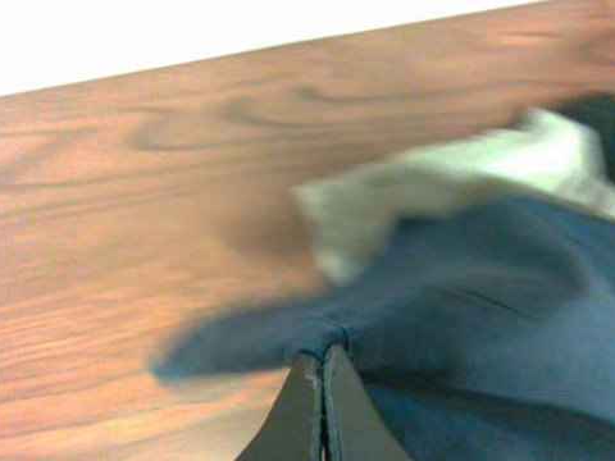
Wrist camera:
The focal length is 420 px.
- What's the camera's distance to the surface at 464,179? Tell me briefly.
- Somewhere near 37.5 cm.
- the depth at the surface at 31,423? Answer in a sentence.
- It's 31.5 cm away.
- Give the depth of the surface at 281,213 relative to the camera. Tell me briefly.
- Close to 37.7 cm.
- Report the depth value at the surface at 167,389. Answer in a sentence.
- It's roughly 32.3 cm from the lens.
- What's the distance from my viewpoint to the surface at 281,101? Tell me briefly.
- 42.3 cm, roughly.
